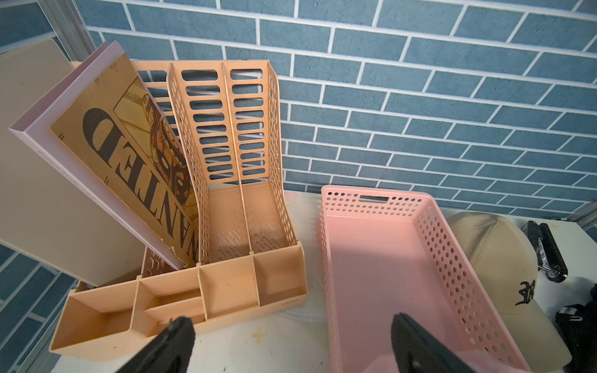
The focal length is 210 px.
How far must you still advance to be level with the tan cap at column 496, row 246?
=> 22.7 centimeters
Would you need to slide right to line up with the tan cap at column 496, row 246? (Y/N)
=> Y
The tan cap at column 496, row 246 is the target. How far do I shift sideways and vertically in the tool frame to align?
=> right: 35.6 centimeters, down: 14.3 centimeters
